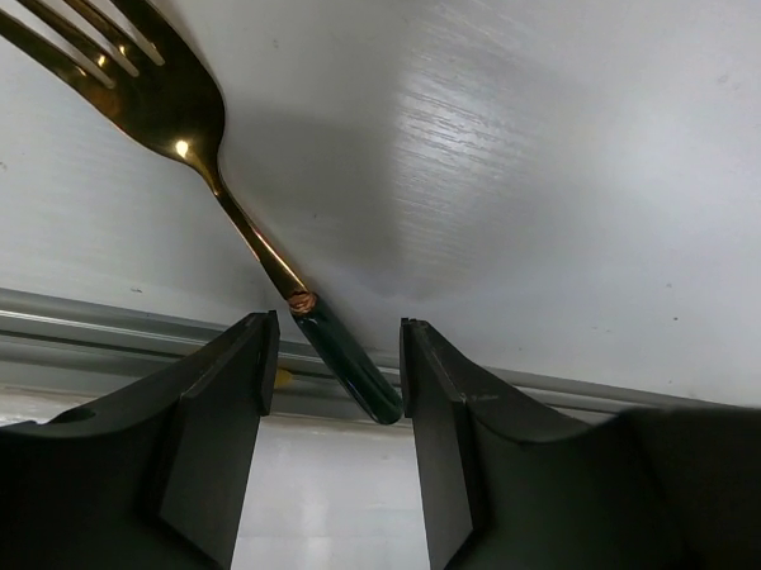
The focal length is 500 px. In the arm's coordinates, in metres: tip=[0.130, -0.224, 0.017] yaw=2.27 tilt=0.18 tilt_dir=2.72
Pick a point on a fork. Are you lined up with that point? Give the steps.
Fork: at (154, 88)
Spot straight below the gripper: (332, 313)
Gap right in the image ≈ -0.033 m
Gap up in the image ≈ 0.074 m
Image right, in the arm's axes = (cos(yaw), sin(yaw)) = (cos(2.27), sin(2.27)) = (-0.644, 0.765)
Image up, in the arm's axes = (-sin(yaw), cos(yaw)) = (-0.765, -0.644)
Move = gap right × image right + gap up × image up = -0.033 × (-0.644, 0.765) + 0.074 × (-0.765, -0.644) = (-0.035, -0.073) m
Goal = tip + move = (0.130, -0.224) + (-0.035, -0.073) = (0.095, -0.297) m
Distance to move = √((-0.035)² + (-0.073)²) = 0.081 m
Lined up (within 0.02 m)? 0.081 ≥ 0.02, so no
